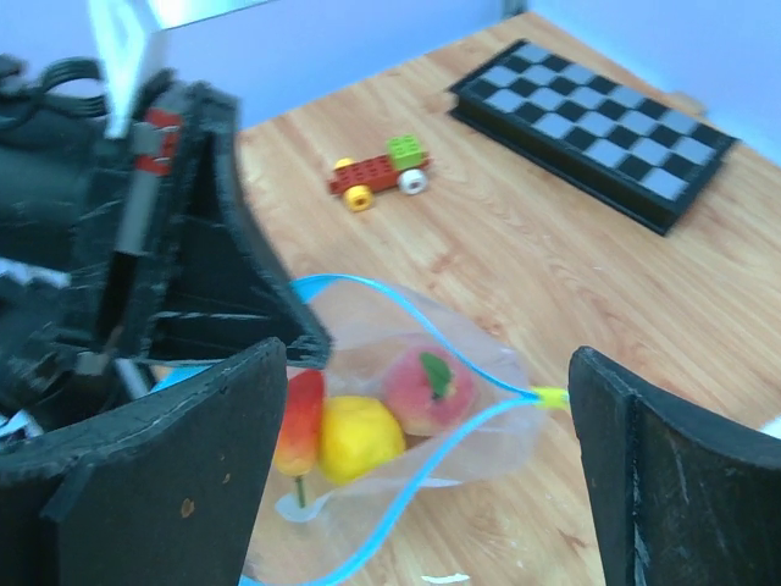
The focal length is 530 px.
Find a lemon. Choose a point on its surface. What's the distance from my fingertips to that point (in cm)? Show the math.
Where the fingertips would meet: pixel (426, 353), depth ≈ 14.9 cm
Lemon: pixel (360, 432), depth ≈ 36.4 cm
Ahead = object depth - fingertip depth = 36.4 - 14.9 = 21.5 cm
Right of the fingertips ≈ -5.4 cm
Down from the fingertips ≈ 8.1 cm
Total distance = √(ahead² + right² + down²) = √(21.5² + (-5.4)² + 8.1²) = 23.6 cm
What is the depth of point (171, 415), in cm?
9.1
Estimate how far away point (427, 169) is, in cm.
62.2
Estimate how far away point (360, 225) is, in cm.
57.1
